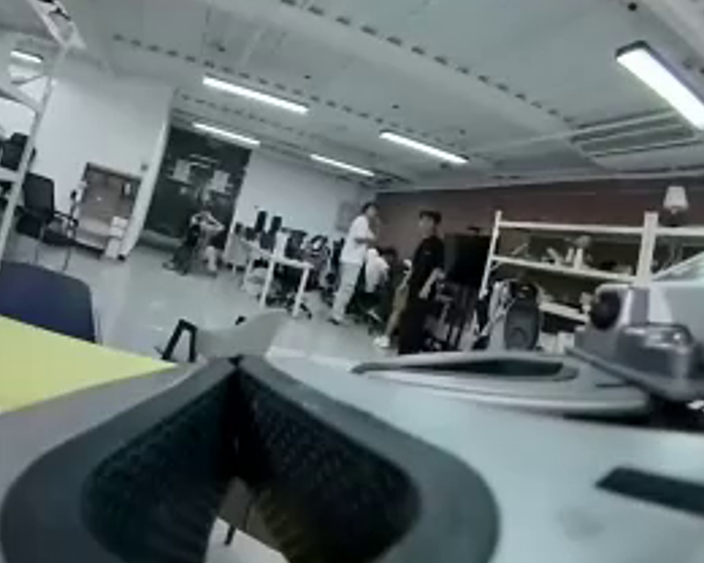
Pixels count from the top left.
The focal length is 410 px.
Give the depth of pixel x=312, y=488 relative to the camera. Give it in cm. 8.8 cm
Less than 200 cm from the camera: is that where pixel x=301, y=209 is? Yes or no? No
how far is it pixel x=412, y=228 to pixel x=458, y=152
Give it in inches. 52.0 in
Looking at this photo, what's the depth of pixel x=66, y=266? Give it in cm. 351.3 cm
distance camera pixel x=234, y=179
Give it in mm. 5110 mm
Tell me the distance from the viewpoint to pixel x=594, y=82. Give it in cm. 313.3 cm
